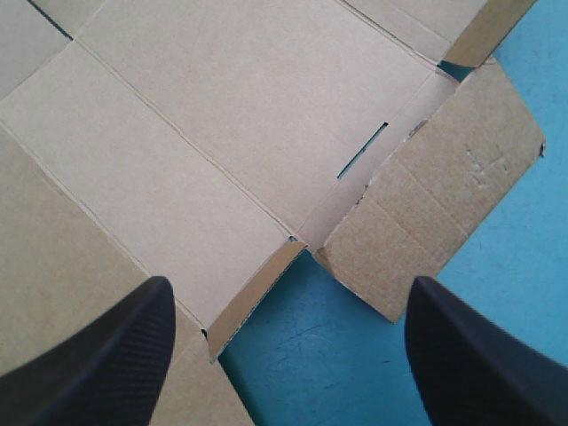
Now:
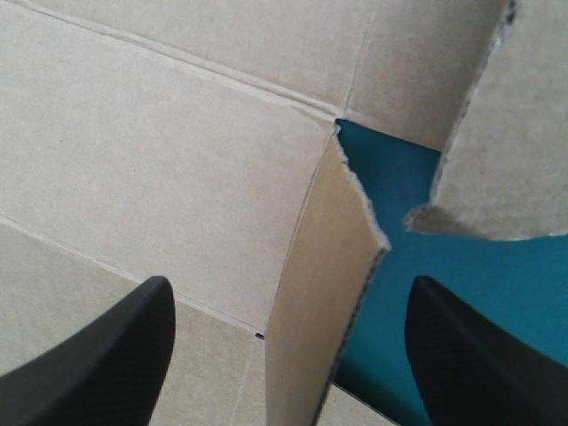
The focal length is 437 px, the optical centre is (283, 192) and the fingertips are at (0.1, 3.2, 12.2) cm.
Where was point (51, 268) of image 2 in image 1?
[96, 253]
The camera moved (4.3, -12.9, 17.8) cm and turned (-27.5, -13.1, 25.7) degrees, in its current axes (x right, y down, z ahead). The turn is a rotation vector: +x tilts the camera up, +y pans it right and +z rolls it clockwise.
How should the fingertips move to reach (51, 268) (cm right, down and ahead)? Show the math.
In image 1: (96, 253)
Lens distortion: small
Corrected for the turn = (96, 253) rotated by (27.5, 13.1, -25.7) degrees = (199, 98)
Parallax in y = 98 - 268 = -170 px
Pixels from centre = 98 - 192 = -94 px
Depth = (focal length * move down - pixels from centre * move ahead) / parallax = (437 * (-12.9) - (-94) * 17.8) / (-170) = (-5637.3 - (-1673.2)) / (-170) = -3964.1 / (-170) = 23.3 cm
Right of the camera: about -12.1 cm
Down from the camera: about 4.0 cm
From the fingertips = (right, down, depth) - fingertips = (-12.1, 4.0, 23.3) - (0.1, 3.2, 12.2) = (-12.2, 0.8, 11.1) cm
Between the fingers? no
